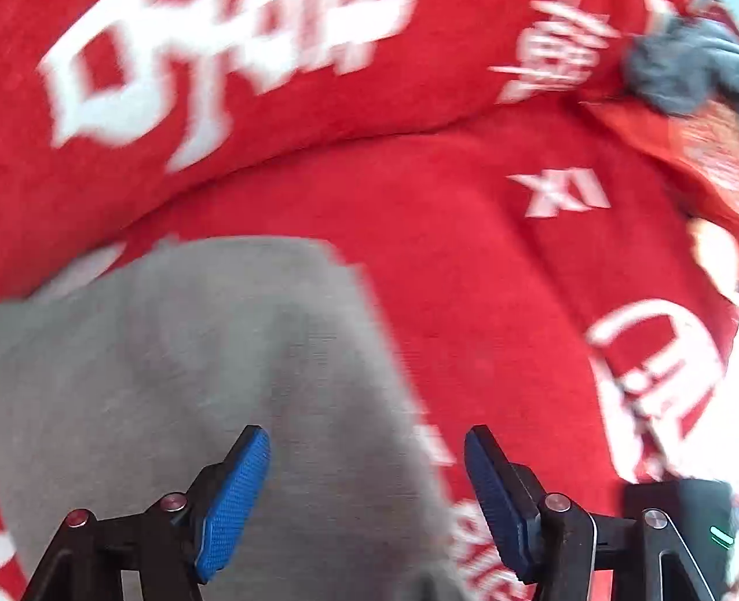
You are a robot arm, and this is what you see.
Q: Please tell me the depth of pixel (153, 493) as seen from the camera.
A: 10.9 cm
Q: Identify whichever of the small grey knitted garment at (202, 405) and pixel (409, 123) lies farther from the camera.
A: Pixel (409, 123)
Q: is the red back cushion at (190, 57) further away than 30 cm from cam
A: No
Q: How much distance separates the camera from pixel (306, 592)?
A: 10.2 cm
